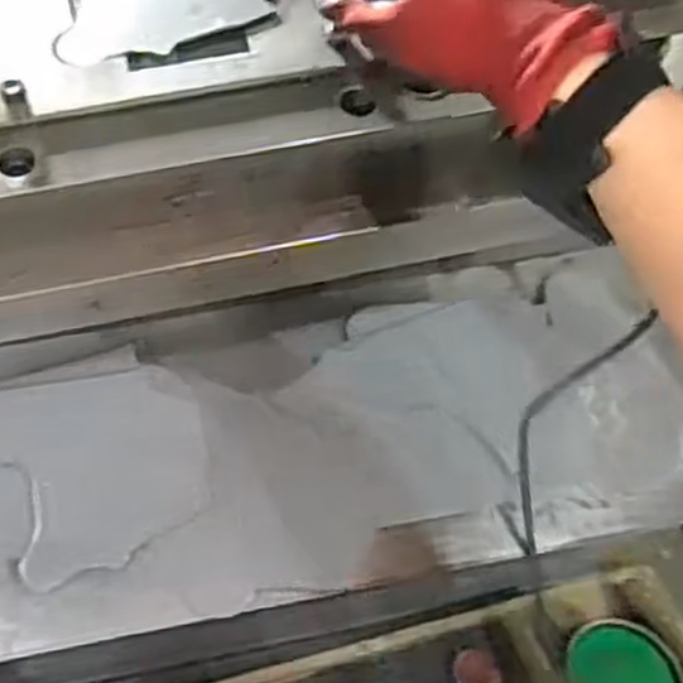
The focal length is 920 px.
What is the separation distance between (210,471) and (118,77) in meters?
0.251

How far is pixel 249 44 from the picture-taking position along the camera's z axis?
0.502 metres

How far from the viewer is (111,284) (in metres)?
0.505

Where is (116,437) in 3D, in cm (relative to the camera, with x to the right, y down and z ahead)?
(-14.3, 6.1, 57.5)

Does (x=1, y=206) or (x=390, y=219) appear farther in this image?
(x=390, y=219)

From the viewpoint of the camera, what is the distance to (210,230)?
0.515m

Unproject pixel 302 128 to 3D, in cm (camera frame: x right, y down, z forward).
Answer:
(-2.2, -11.5, 49.6)

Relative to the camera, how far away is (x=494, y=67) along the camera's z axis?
0.392 meters

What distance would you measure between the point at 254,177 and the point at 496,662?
1.227 feet

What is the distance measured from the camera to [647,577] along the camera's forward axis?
2.344 ft

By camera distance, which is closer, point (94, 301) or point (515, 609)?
point (94, 301)

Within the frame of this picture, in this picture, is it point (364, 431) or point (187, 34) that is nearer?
point (187, 34)

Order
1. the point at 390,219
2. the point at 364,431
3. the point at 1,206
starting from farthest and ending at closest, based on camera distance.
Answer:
the point at 364,431 → the point at 390,219 → the point at 1,206

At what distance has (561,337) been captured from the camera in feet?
2.216

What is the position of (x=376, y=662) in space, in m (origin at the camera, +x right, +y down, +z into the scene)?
(0.019, 0.215, 0.660)

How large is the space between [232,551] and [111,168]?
0.815ft

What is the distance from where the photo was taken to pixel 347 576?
1.932 feet

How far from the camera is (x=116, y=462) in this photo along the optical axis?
570mm

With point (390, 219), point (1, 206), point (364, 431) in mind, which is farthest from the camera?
point (364, 431)

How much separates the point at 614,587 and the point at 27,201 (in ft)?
1.621

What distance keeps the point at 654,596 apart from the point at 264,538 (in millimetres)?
290

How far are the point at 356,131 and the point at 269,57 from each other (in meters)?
0.064

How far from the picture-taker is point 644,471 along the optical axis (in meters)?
0.674
